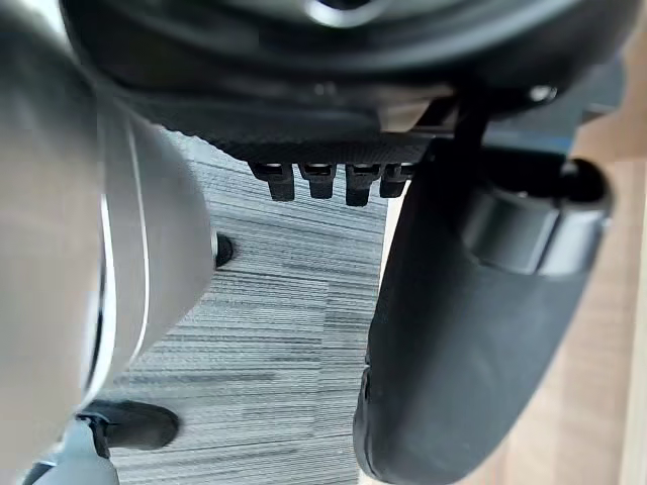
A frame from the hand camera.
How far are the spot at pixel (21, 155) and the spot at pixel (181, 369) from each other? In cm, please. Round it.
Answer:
I get 56 cm.
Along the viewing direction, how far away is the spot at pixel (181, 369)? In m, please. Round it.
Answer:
I'd estimate 0.53 m.
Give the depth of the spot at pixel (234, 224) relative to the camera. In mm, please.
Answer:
565 mm from the camera.
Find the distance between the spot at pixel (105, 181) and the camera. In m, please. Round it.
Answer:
About 0.09 m.
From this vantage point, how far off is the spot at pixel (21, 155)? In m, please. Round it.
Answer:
About 0.06 m.
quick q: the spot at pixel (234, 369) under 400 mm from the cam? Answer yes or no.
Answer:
No
